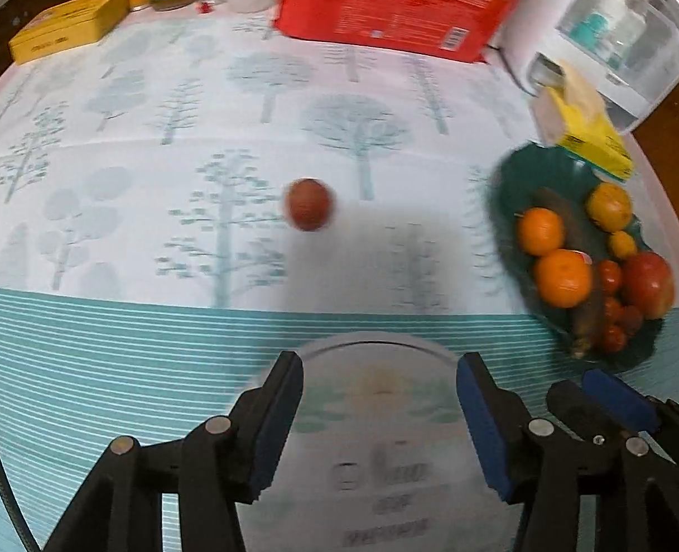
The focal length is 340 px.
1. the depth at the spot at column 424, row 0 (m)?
0.282 meters
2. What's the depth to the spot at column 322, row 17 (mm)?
300 millimeters
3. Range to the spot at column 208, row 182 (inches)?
9.1 inches
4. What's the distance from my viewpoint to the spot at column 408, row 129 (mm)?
294 millimeters
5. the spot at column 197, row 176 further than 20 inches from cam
no
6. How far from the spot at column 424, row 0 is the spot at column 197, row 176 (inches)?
12.1 inches
